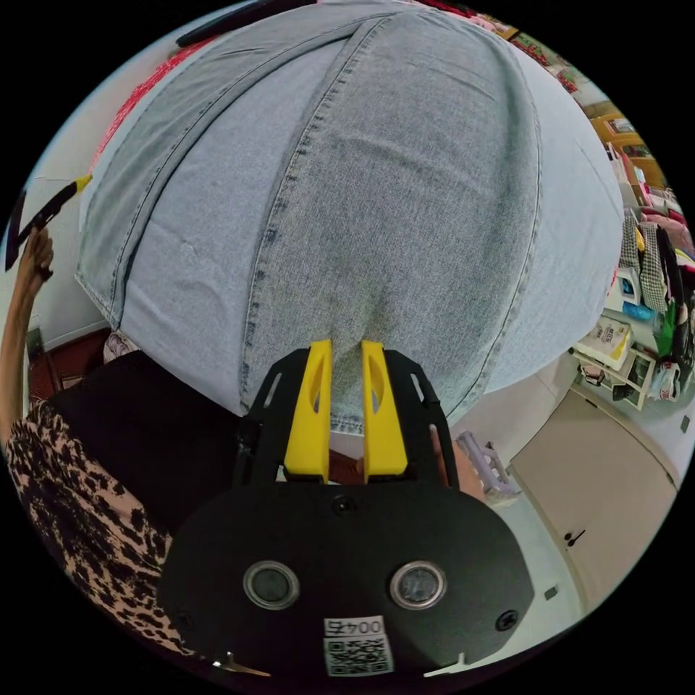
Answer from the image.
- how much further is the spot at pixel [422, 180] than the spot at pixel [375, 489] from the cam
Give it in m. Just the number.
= 0.081
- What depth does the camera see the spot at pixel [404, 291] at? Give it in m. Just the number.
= 0.165
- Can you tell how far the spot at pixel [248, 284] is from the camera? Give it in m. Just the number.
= 0.167
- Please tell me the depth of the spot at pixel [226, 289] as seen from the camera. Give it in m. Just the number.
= 0.170
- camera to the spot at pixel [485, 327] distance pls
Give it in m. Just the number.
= 0.172
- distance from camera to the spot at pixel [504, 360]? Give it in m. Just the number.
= 0.185
